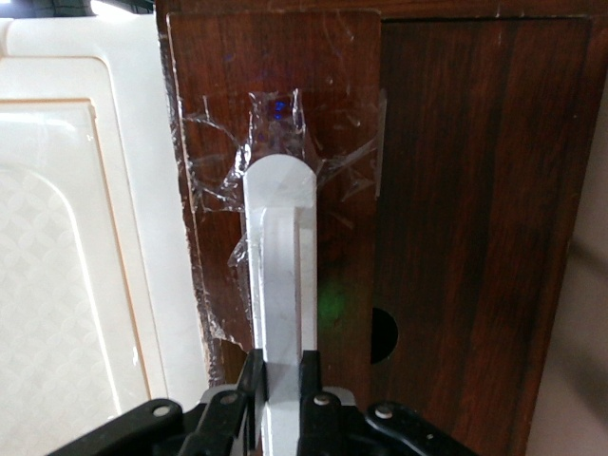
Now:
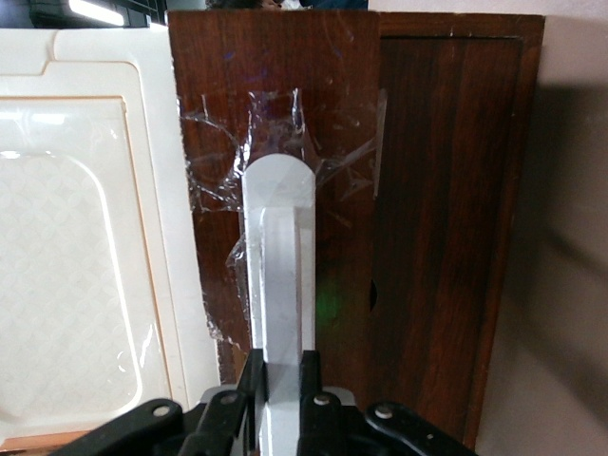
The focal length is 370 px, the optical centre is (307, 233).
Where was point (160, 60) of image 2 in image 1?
[134, 55]
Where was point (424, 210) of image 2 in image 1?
[457, 235]
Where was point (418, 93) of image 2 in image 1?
[453, 91]
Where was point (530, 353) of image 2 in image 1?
[594, 416]
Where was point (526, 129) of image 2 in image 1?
[592, 135]
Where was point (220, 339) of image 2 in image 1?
moved
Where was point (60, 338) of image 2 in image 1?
[31, 376]
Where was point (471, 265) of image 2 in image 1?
[515, 301]
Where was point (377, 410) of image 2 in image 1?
on the gripper
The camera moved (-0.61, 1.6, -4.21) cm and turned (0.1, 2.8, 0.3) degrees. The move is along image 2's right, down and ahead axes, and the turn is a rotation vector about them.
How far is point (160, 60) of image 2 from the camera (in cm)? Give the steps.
In image 1: (134, 55)
Lens distortion: small
Corrected for the turn = (134, 55) rotated by (-0.1, -2.8, -0.3) degrees = (111, 52)
Parallax in x = 111 - 160 = -49 px
Pixels from centre = 111 - 307 = -196 px
Depth = (focal length * move right - pixels from centre * move ahead) / parallax = (370 * (-0.61) - (-196) * (-4.21)) / (-49) = (-225.7 - 825.16) / (-49) = -1050.86 / (-49) = 21.4 cm
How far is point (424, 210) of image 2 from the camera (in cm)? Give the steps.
In image 1: (457, 235)
Lens distortion: small
Corrected for the turn = (457, 235) rotated by (-0.1, -2.8, -0.3) degrees = (436, 235)
Parallax in y = 235 - 210 = 25 px
Pixels from centre = 235 - 233 = 2 px
Depth = (focal length * move down - pixels from centre * move ahead) / parallax = (370 * 1.6 - 2 * (-4.21)) / 25 = (592 - (-8.42)) / 25 = 600.42 / 25 = 24.0 cm
